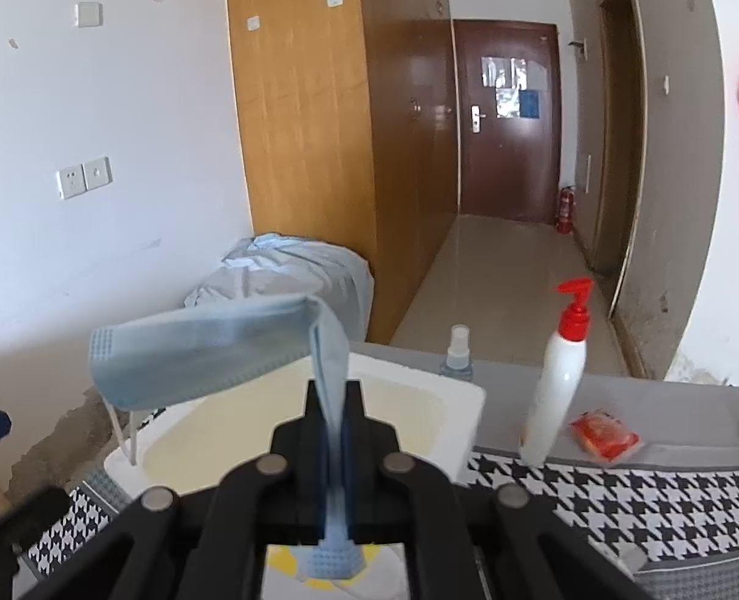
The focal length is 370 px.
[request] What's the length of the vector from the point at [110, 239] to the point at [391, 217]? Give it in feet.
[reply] 3.6 feet.
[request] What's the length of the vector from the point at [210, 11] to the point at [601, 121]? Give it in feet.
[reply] 8.4 feet.
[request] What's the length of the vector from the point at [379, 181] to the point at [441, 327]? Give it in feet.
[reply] 2.9 feet.
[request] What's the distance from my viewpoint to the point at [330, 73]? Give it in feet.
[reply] 3.8 feet.
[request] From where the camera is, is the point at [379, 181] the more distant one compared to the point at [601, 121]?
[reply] No.
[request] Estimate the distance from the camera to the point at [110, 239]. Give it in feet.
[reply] 3.0 feet.
